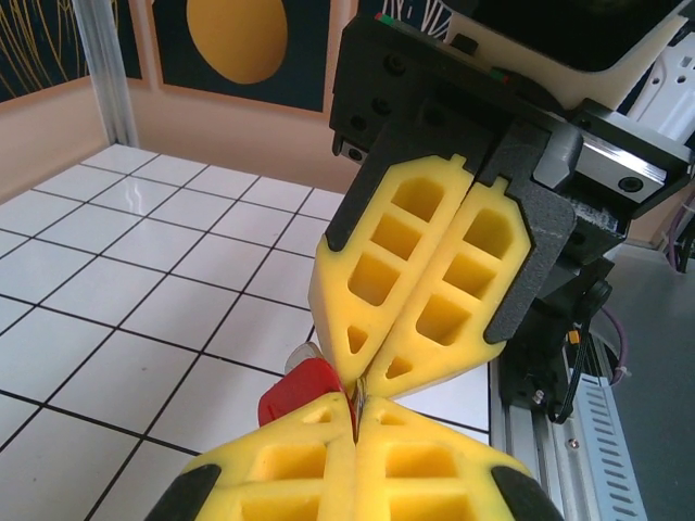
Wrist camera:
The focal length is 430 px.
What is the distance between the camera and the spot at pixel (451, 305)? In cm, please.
11 cm.

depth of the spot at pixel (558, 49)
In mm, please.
98 mm.

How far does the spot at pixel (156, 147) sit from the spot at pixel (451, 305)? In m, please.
0.89 m.

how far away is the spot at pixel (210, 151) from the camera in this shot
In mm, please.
837 mm.

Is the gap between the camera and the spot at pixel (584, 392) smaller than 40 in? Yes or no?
Yes.

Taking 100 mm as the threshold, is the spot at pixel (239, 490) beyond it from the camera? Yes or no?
No.

